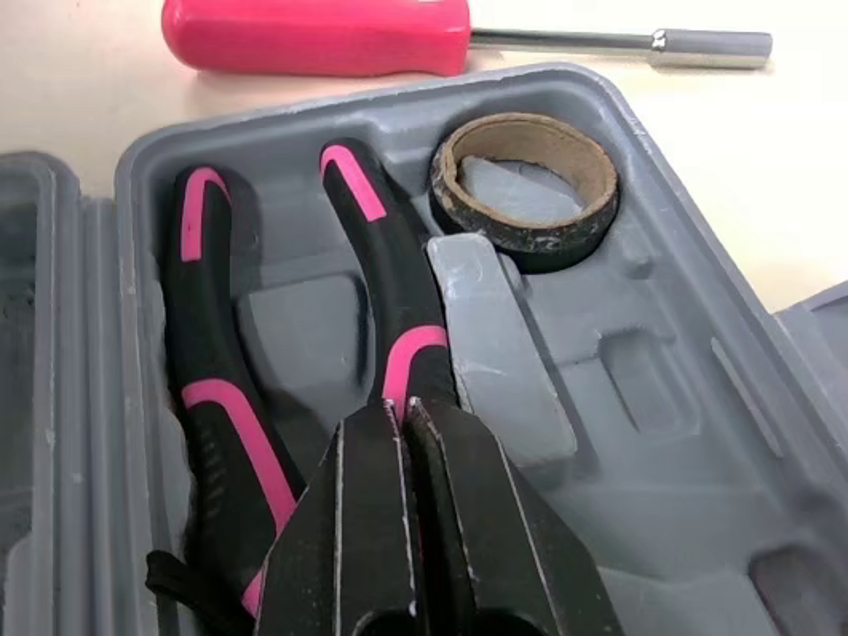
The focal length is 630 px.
Side to side, the width of the tape roll is about 0.038m.
In this photo, of the pink-and-black pliers and the tape roll, the one closer to the camera is the pink-and-black pliers.
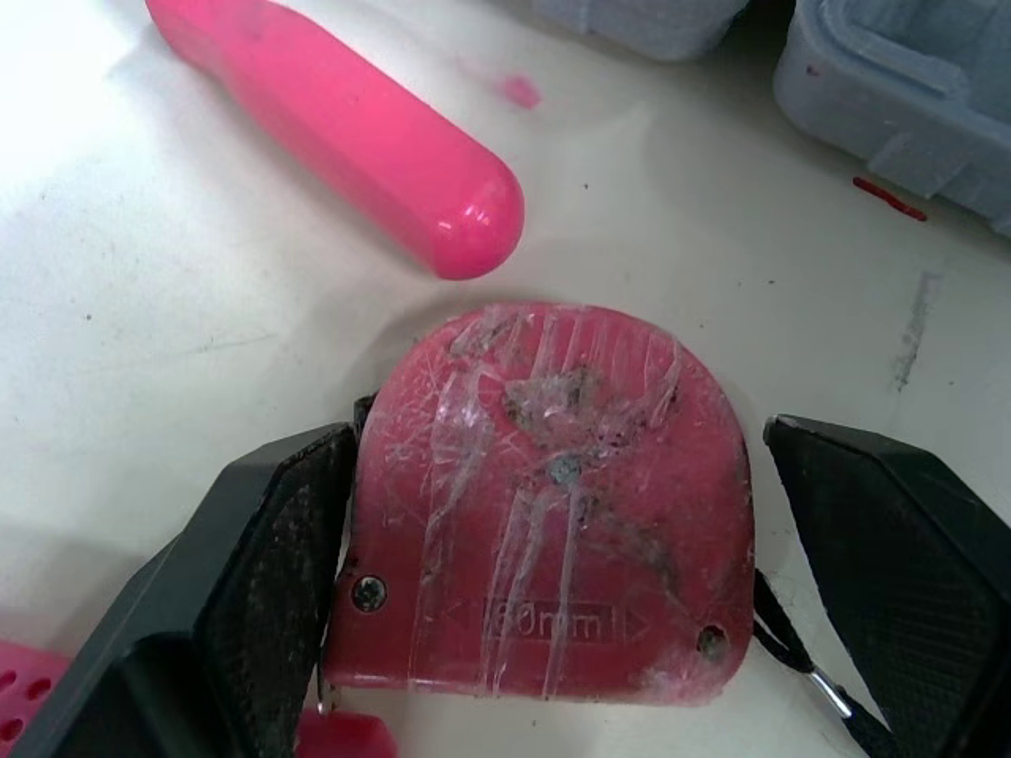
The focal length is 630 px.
Side to side, the width of the red tape measure is about 0.054m.
